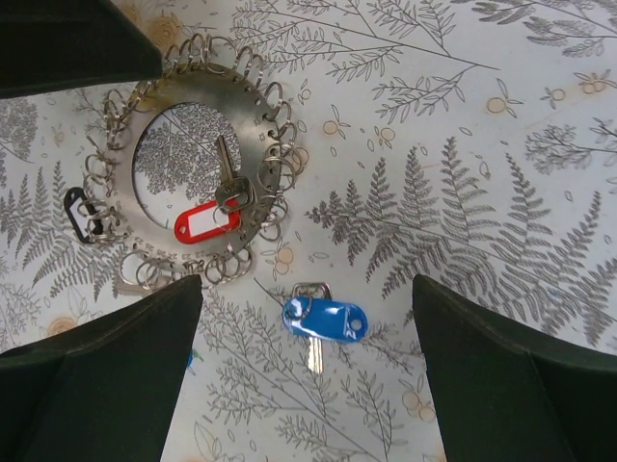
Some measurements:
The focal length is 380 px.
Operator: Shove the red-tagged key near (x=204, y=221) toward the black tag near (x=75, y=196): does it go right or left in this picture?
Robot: left
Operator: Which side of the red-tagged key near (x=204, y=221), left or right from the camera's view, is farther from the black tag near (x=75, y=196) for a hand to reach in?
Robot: right
